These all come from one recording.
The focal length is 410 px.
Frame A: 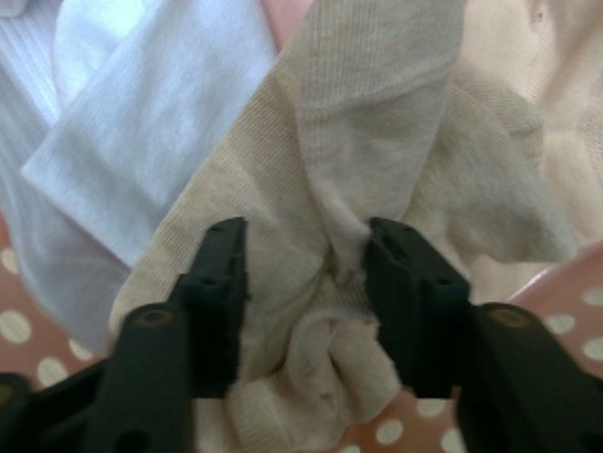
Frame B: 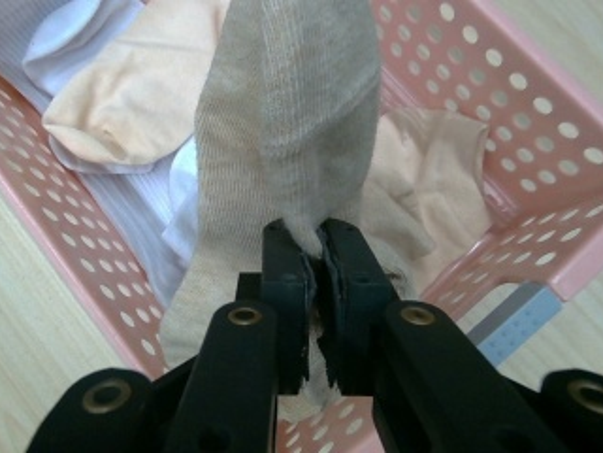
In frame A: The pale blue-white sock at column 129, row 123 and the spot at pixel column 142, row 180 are 1.5 centimeters apart.
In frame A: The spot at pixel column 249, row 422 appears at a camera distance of 11.5 centimeters.
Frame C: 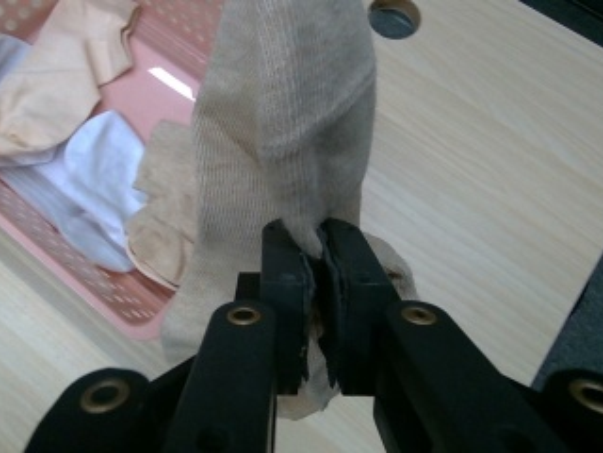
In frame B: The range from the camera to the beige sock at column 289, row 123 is 8.5 centimeters.
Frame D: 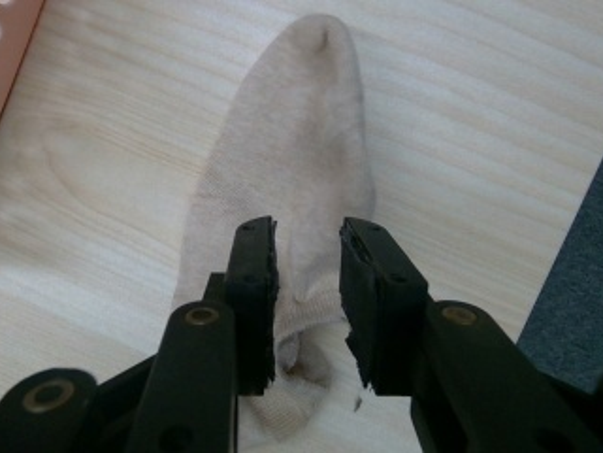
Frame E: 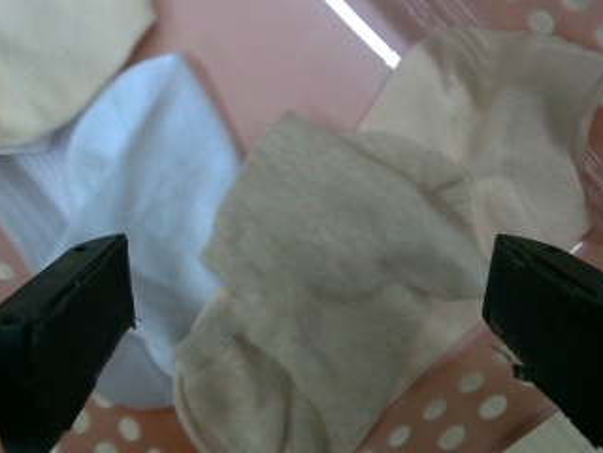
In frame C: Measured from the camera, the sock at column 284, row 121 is 8.5 centimeters away.
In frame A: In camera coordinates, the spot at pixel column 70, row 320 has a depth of 11.1 centimeters.
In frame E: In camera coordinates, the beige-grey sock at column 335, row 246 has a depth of 13.6 centimeters.
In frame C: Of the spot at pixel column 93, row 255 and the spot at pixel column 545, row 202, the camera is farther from the spot at pixel column 545, row 202.
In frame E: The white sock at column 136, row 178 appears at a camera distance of 13.6 centimeters.
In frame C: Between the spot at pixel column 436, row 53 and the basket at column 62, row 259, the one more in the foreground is the basket at column 62, row 259.
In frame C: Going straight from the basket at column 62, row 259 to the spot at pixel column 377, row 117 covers 26.5 centimeters.
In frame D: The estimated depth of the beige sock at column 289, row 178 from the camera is 16.5 centimeters.
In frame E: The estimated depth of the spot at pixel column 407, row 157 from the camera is 14.4 centimeters.
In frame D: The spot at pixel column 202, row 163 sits 16.7 centimeters from the camera.
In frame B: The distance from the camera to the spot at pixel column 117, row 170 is 23.3 centimeters.
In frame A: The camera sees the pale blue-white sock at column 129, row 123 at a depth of 9.9 centimeters.
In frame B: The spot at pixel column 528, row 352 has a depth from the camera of 24.1 centimeters.
